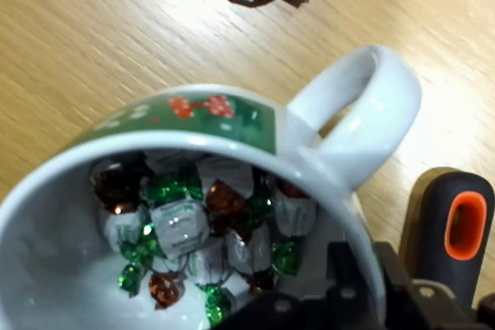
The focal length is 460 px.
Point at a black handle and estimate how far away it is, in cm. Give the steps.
Location: (457, 210)
Endpoints: (419, 228), (486, 243)
Size in the image = √((486 - 419)² + (243 - 228)²) = 69 px
Physical size ≈ 3.6 cm
Distance from the camera = focal length · physical size / size in the image = 460 · 3.6 / 69 = 24.0 cm
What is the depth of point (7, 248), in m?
0.141
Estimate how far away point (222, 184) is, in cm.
18.3
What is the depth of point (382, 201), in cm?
26.7
